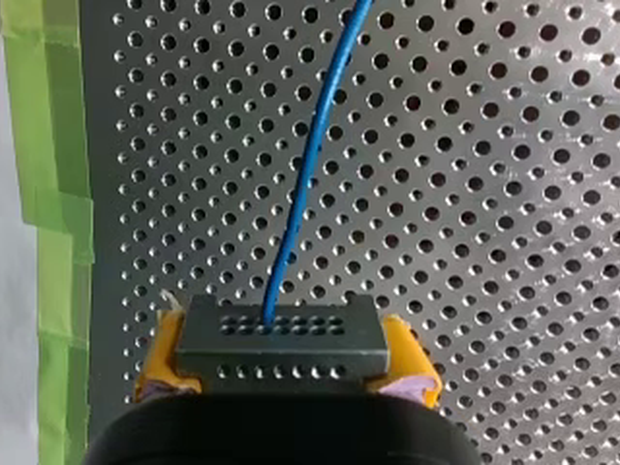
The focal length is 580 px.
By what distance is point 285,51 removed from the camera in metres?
0.324

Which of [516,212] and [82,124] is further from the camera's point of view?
[82,124]

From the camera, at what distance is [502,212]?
33.5cm

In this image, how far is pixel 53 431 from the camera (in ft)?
1.452

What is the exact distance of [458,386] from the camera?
37.5cm

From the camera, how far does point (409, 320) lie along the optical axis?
1.200 feet

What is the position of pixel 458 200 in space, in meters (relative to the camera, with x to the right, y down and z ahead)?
(0.084, -0.018, 0.338)

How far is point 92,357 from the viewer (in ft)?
1.356

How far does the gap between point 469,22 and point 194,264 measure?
21.3cm

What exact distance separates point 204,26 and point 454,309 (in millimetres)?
221

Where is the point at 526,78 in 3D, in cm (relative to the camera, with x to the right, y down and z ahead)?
(11.1, -7.9, 31.2)

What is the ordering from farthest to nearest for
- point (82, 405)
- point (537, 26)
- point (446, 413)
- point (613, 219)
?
1. point (82, 405)
2. point (446, 413)
3. point (613, 219)
4. point (537, 26)

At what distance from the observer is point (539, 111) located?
316 millimetres

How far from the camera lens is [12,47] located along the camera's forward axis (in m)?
0.347

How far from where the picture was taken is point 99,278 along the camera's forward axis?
0.390 metres

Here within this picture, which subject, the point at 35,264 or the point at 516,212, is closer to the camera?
the point at 516,212

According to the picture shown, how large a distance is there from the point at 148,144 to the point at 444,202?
0.180 meters

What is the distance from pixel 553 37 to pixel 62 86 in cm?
27.5

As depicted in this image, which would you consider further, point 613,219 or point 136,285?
point 136,285

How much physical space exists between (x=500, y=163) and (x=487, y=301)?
0.271 feet

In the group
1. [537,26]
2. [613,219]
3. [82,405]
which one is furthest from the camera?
[82,405]

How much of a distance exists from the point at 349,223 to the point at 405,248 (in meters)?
0.036

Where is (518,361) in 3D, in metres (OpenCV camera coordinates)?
(0.127, 0.079, 0.364)
